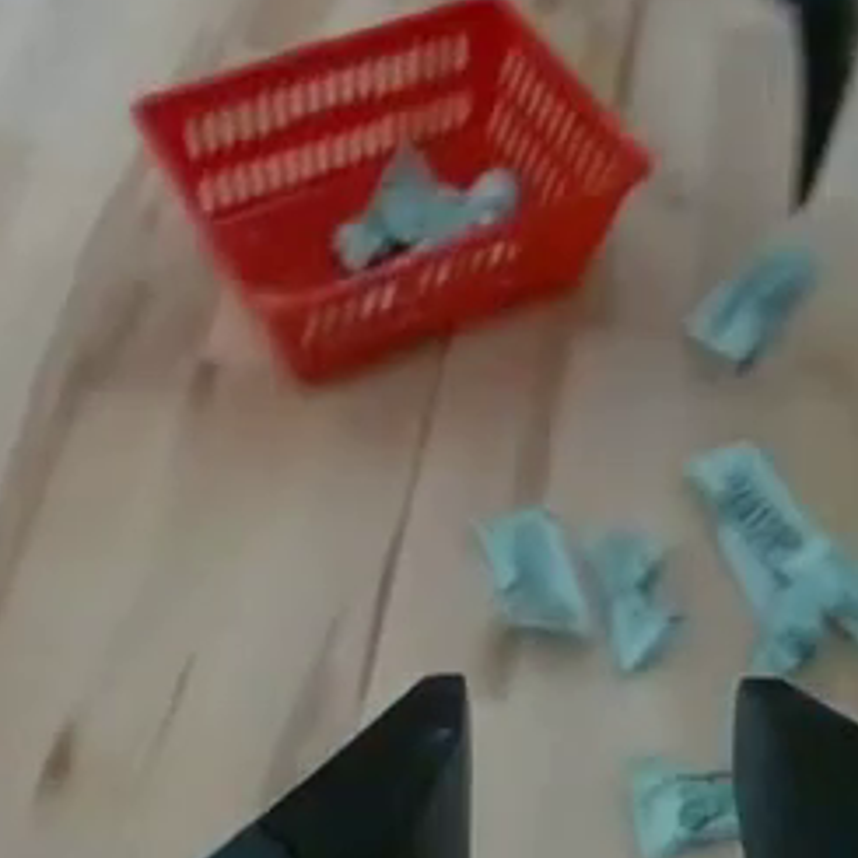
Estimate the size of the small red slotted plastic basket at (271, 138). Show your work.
Physical size ≈ 15.5 cm
Opposite edges: (210, 247), (597, 102)
Size in pixels = √((597 − 210)² + (247 − 102)²) = 413 px
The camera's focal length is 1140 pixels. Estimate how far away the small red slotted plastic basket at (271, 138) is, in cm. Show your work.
Distance = focal length × physical size / size in pixels = 1140 × 15.5 / 413 = 42.8 cm
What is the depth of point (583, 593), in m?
0.368
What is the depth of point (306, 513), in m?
0.378
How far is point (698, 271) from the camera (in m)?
0.445
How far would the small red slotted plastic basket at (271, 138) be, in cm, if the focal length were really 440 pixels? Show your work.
Distance = focal length × physical size / size in pixels = 440 × 15.5 / 413 = 16.5 cm
